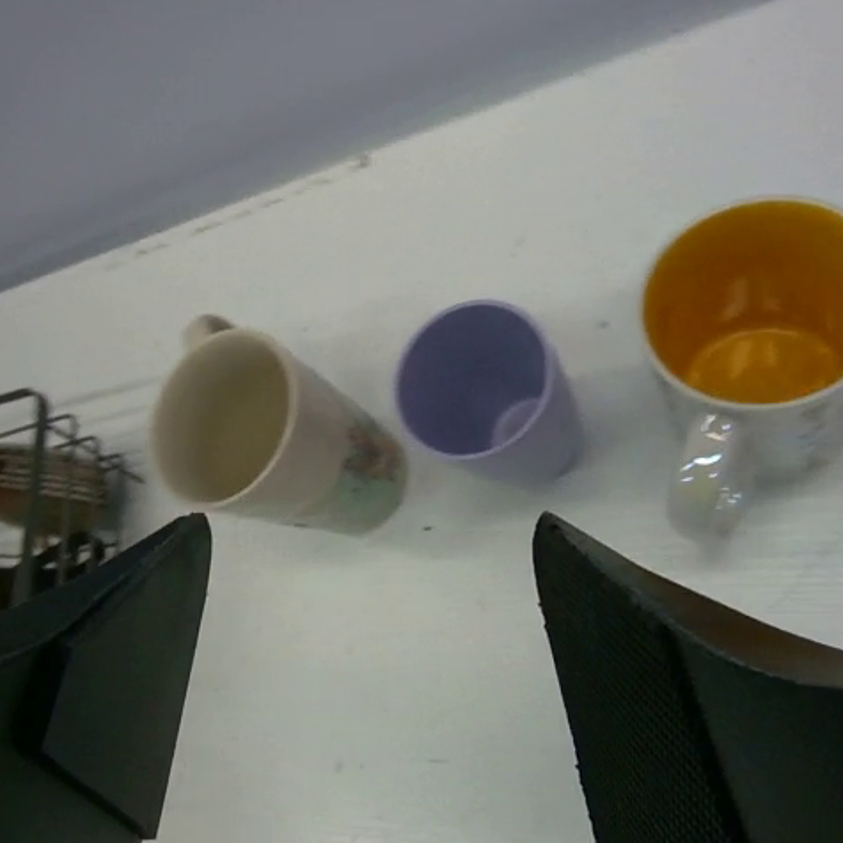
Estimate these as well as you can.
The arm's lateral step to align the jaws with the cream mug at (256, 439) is 68 mm left.
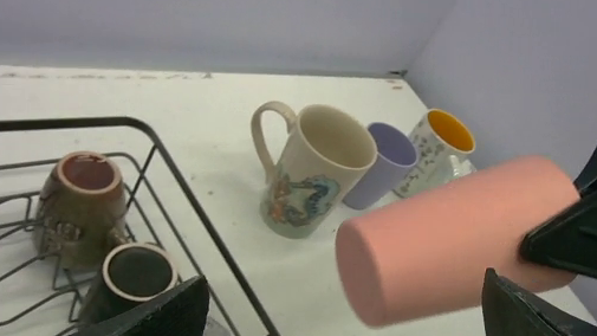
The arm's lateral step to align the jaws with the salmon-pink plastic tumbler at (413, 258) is 31 mm right.
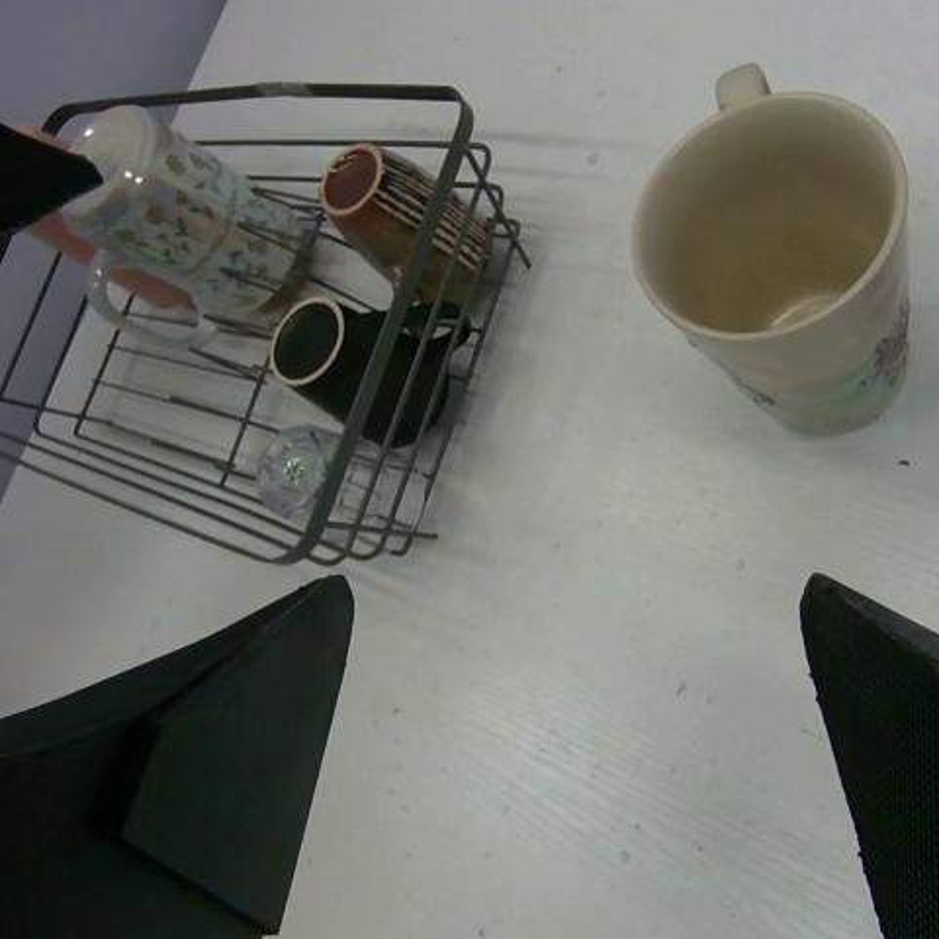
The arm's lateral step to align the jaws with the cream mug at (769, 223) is 79 mm right.
